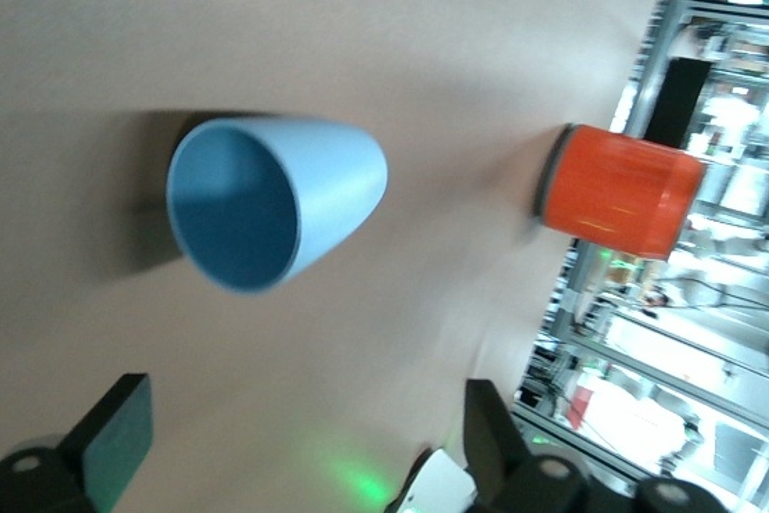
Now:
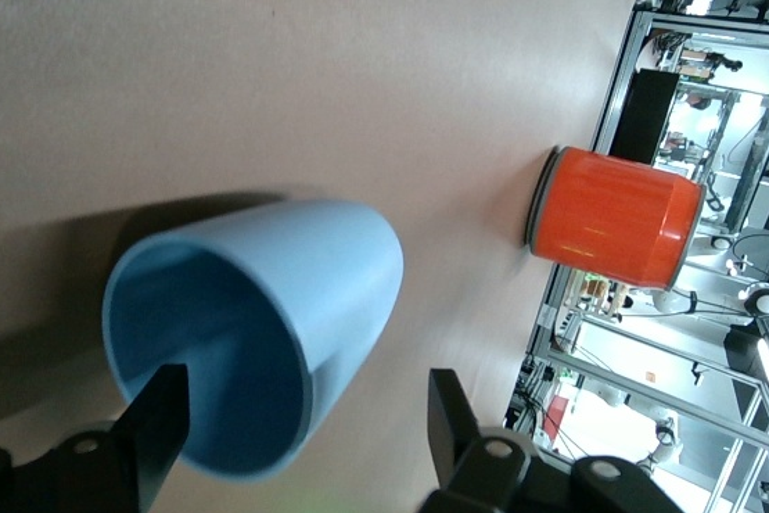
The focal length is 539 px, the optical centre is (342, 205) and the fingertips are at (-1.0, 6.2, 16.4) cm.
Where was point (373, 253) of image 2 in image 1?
[362, 167]
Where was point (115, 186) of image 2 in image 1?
[178, 93]
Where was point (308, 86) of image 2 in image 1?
[320, 39]
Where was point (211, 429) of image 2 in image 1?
[229, 255]
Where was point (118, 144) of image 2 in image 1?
[179, 64]
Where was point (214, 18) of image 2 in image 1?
out of view
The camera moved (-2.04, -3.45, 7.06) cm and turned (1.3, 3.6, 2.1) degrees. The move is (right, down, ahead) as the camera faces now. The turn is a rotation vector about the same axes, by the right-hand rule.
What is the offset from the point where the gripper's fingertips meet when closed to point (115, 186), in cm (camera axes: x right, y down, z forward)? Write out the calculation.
Same point in image 1: (178, 93)
Lens distortion: small
Without the rotation = (178, 93) rotated by (-1.3, -3.6, -2.1) degrees = (137, 110)
Shift in y = 110 − 186 = -76 px
Pixels from centre = 110 − 205 = -95 px
Depth = (focal length × move down − pixels from centre × move ahead) ÷ shift = (539 × (-3.45) − (-95) × 7.06) ÷ (-76) = (-1859.55 − (-670.7)) ÷ (-76) = -1188.85 ÷ (-76) = 15.6 cm
Right of the camera = (x − centre x) × depth ÷ focal length = (115 − 342) × 15.6 ÷ 539 = -6.6 cm
Down from the camera = (y − centre y) × depth ÷ focal length = (186 − 205) × 15.6 ÷ 539 = -0.5 cm
Offset = (right, down, depth) − fingertips = (-6.6, -0.5, 15.6) − (-1.0, 6.2, 16.4) = (-5.6, -6.7, -0.8) cm
Between the fingers? no
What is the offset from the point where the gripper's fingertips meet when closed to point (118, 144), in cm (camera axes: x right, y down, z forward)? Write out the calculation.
Same point in image 1: (179, 64)
Lens distortion: small
Without the rotation = (179, 64) rotated by (-1.3, -3.6, -2.1) degrees = (137, 81)
Shift in y = 81 − 144 = -63 px
Pixels from centre = 81 − 205 = -124 px
Depth = (focal length × move down − pixels from centre × move ahead) ÷ shift = (539 × (-3.45) − (-124) × 7.06) ÷ (-63) = (-1859.55 − (-875.44)) ÷ (-63) = -984.11 ÷ (-63) = 15.6 cm
Right of the camera = (x − centre x) × depth ÷ focal length = (118 − 342) × 15.6 ÷ 539 = -6.5 cm
Down from the camera = (y − centre y) × depth ÷ focal length = (144 − 205) × 15.6 ÷ 539 = -1.8 cm
Offset = (right, down, depth) − fingertips = (-6.5, -1.8, 15.6) − (-1.0, 6.2, 16.4) = (-5.5, -8.0, -0.8) cm
Between the fingers? no
